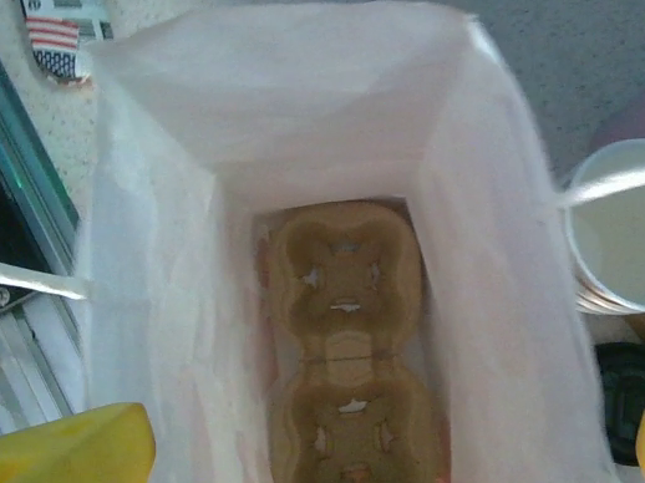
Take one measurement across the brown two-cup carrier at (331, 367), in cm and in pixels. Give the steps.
True size ~ 10.4 cm
Edges: (277, 371), (421, 363)
Apparent size = sqrt((421 - 277)**2 + (371 - 363)**2) = 144 px
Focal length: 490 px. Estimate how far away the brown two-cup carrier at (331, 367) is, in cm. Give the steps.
Depth = focal length * true size / apparent size = 490 * 10.4 / 144 = 35.4 cm
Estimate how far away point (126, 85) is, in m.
0.151
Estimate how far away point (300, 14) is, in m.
0.136
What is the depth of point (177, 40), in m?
0.138
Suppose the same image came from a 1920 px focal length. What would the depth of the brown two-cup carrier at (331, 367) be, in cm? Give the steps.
Depth = focal length * true size / apparent size = 1920 * 10.4 / 144 = 138.7 cm
